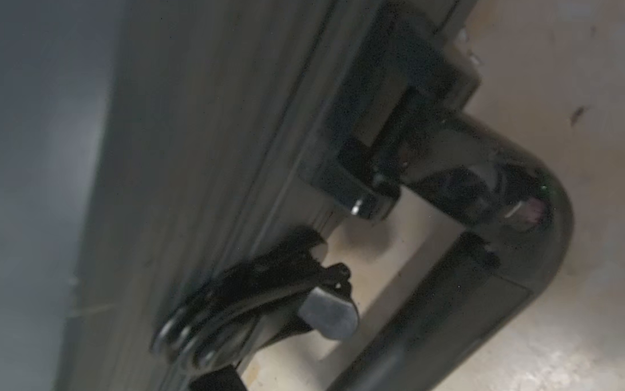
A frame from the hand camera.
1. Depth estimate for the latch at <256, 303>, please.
8.8 centimetres
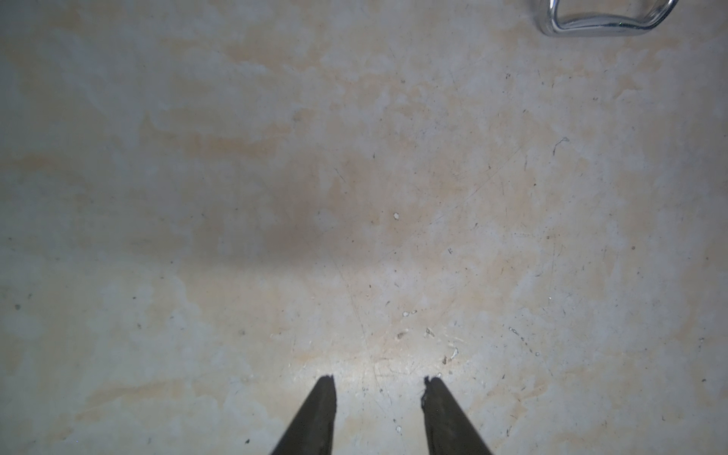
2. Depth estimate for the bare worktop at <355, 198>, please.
16.3 centimetres
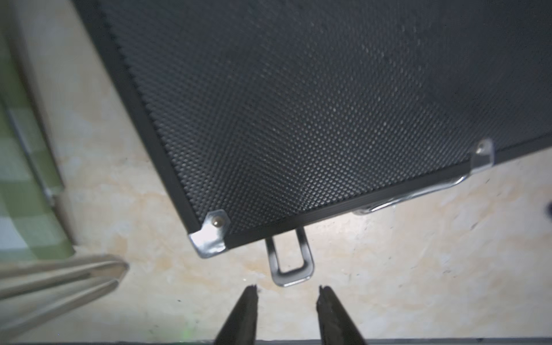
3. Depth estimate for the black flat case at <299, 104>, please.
8.4 centimetres
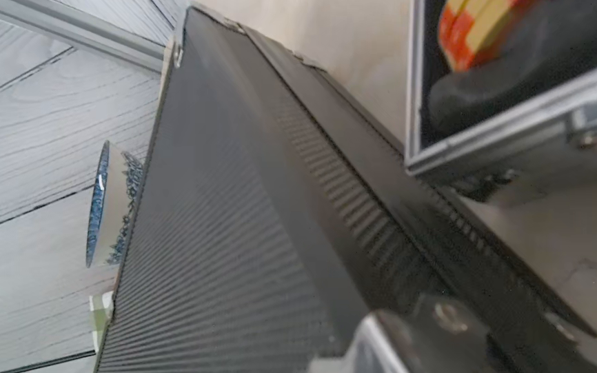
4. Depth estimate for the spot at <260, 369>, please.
8.7 centimetres
